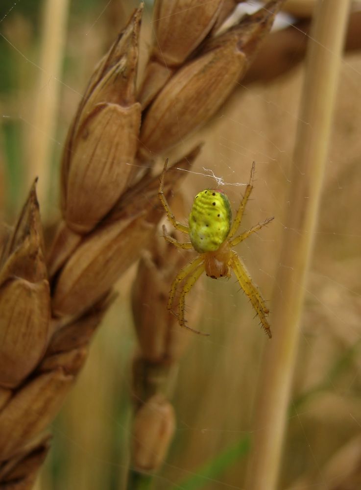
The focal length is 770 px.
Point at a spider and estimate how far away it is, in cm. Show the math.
Position in the image: (214, 247)
Opposite edges: (167, 159), (270, 338)
Size in pixels = sqrt((270 - 167)^2 + (338 - 159)^2) = 207 px
True size ≈ 1.2 cm
Distance = focal length * true size / size in pixels = 770 * 1.2 / 207 = 4.5 cm
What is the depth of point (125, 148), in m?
0.035
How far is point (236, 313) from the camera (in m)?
0.055
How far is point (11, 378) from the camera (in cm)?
3.6
